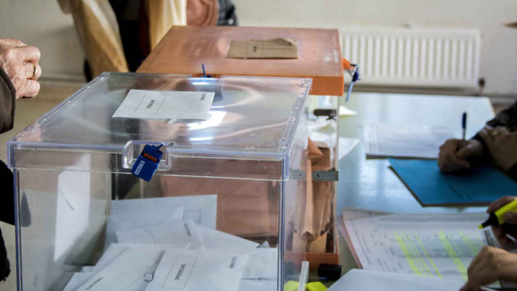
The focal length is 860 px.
the blue ballpoint pen located at (464, 126) width, estimated: 1 cm.
the blue ballpoint pen located at (464, 126) or the printed form located at (419, 243) farther away: The blue ballpoint pen.
direct distance the printed form located at (419, 243)–the blue ballpoint pen located at (464, 126): 49 cm.
depth reading for the white ballot envelope located at (188, 203): 138 cm.
